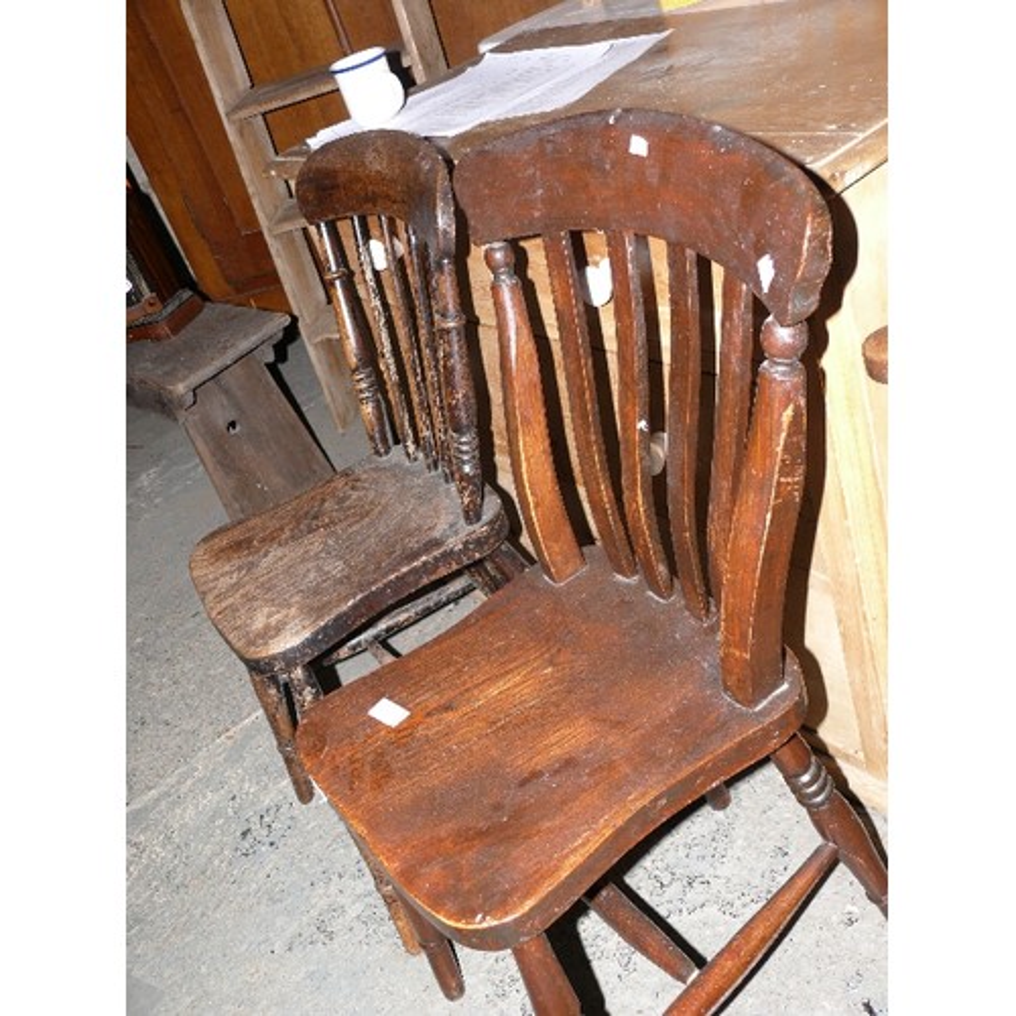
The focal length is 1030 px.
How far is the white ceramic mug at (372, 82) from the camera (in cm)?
171.8
